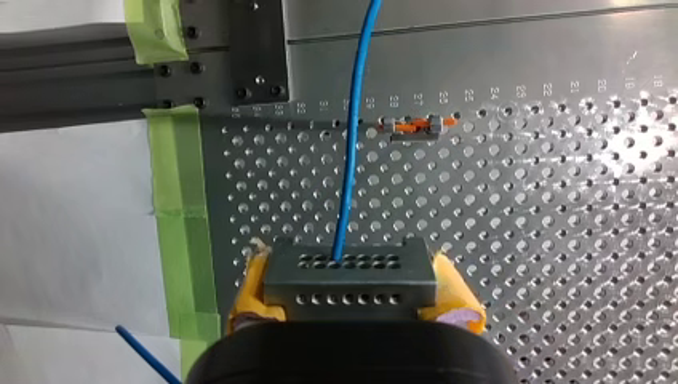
[request] Check whether the distance from the camera to the small orange fitting at (x=416, y=125) is below 60 cm. Yes or no?
[reply] yes
[request] Quick one: depth of the perforated tabletop at (x=560, y=240) in cm?
[reply] 39.4 cm, roughly.
[request] What's the 3D distance the point at (x=11, y=136) to the small orange fitting at (x=416, y=125) in cm?
[reply] That's roughly 41.6 cm.
